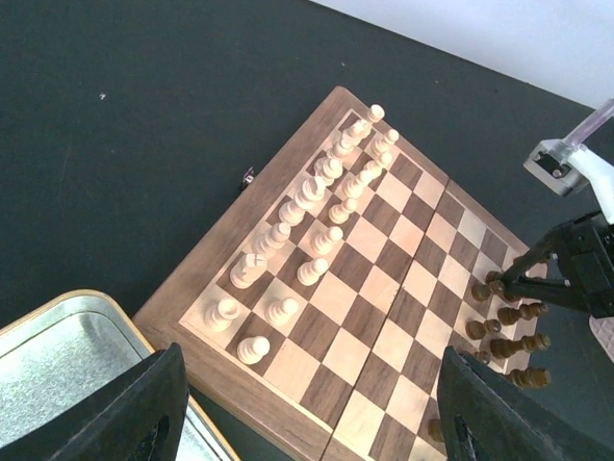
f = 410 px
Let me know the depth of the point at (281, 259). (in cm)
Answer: 29.4 cm
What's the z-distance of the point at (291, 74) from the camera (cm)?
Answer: 40.7 cm
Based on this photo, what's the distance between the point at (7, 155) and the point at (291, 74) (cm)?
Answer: 25.2 cm
